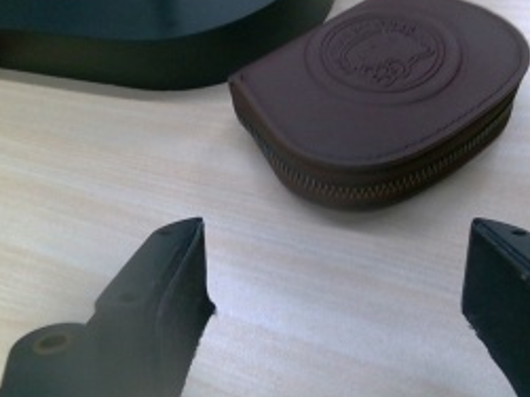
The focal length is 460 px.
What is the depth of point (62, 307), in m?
0.17
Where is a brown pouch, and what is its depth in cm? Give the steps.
Location: (374, 102)
Edge pixels: (270, 162), (514, 27)
Size in pixels = √((514 − 270)² + (162 − 27)²) = 279 px
Actual size ≈ 10.8 cm
Distance = focal length × actual size ÷ size in pixels = 460 × 10.8 ÷ 279 = 17.8 cm
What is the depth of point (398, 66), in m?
0.17
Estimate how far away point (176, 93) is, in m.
0.22
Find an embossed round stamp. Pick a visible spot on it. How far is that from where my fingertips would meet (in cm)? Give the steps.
Where the fingertips would meet: at (331, 248), depth ≈ 11.2 cm
Embossed round stamp: at (383, 58), depth ≈ 17.5 cm
Forward = object depth − fingertip depth = 17.5 − 11.2 = 6.3 cm
Right of the fingertips ≈ 2.5 cm
Down from the fingertips ≈ -6.9 cm
Total distance = √(forward² + right² + down²) = √(6.3² + 2.5² + (-6.9)²) = 9.7 cm
